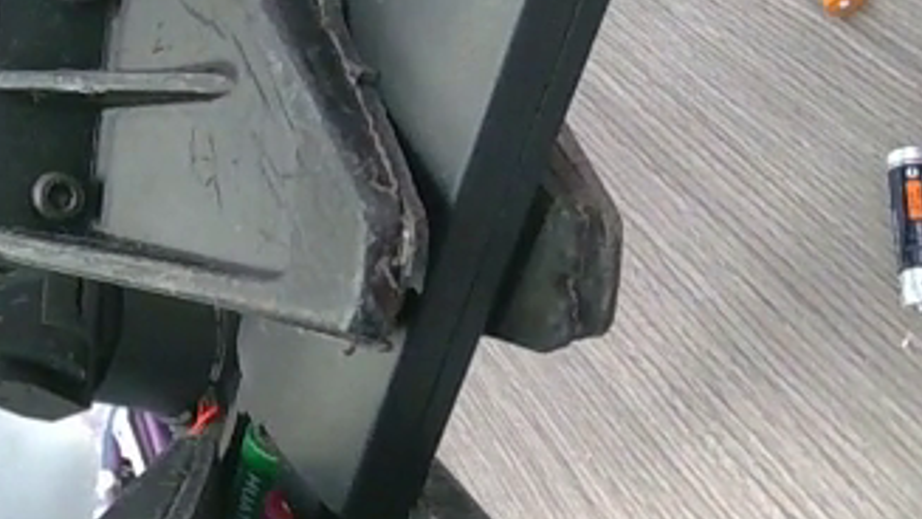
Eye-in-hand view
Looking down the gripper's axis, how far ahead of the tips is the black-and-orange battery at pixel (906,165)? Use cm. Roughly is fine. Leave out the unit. 13
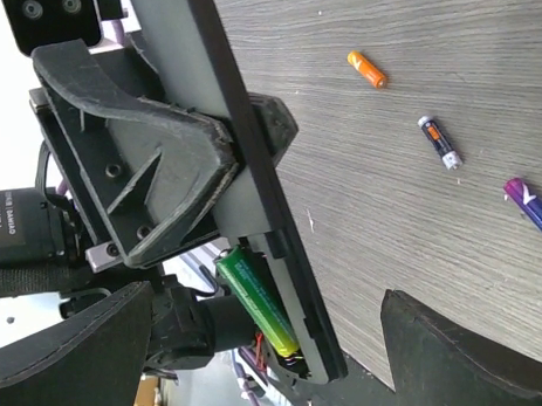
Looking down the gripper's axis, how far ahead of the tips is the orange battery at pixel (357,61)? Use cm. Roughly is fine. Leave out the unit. 25
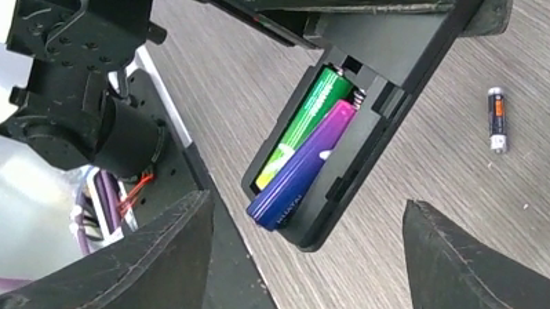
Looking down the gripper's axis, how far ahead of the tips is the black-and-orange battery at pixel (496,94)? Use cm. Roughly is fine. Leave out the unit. 16
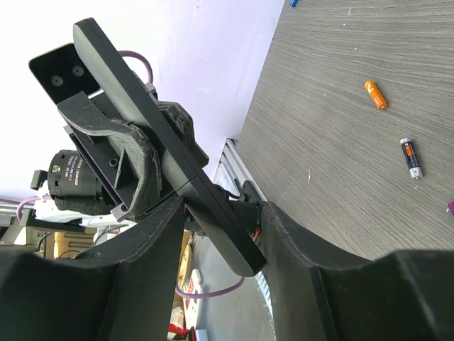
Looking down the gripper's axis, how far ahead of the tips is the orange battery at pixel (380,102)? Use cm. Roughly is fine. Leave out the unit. 18
